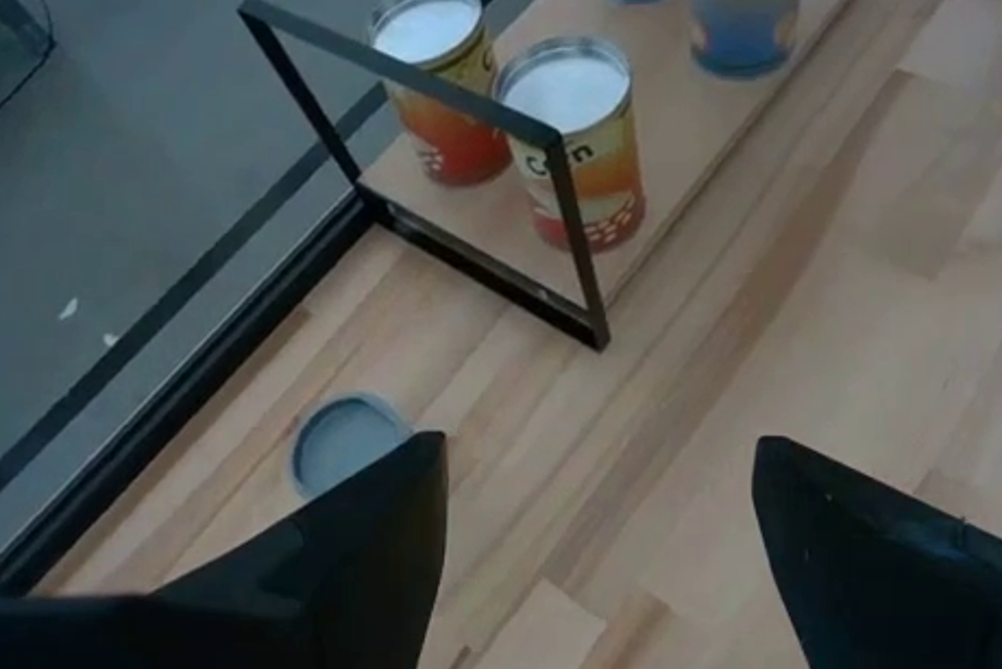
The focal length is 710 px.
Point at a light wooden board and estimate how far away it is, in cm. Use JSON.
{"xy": [700, 107], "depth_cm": 45.3}
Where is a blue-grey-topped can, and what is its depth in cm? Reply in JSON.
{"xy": [732, 55], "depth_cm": 45.7}
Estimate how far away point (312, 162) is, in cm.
179.8
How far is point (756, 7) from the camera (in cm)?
43.4
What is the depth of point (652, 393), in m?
0.41
